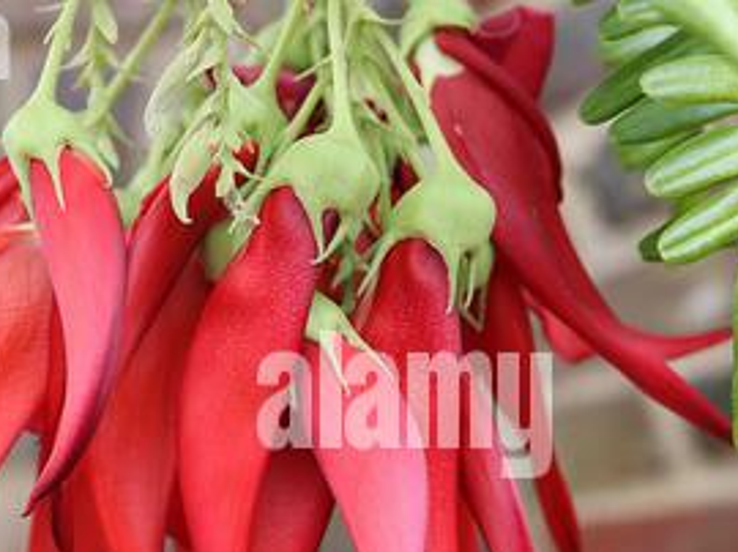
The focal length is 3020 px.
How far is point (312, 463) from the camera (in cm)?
35.5
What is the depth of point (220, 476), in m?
0.34
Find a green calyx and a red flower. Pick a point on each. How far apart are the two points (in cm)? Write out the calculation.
Green calyx: pixel (446, 230), depth ≈ 35.5 cm
Red flower: pixel (531, 206), depth ≈ 37.8 cm
Gap in the image plane ≈ 1.2 cm
Depth gap = 37.8 - 35.5 = 2.3 cm
Total distance = √(gap in the image plane² + depth gap²) = √(1.2² + 2.3²) = 2.6 cm
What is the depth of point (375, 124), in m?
0.37
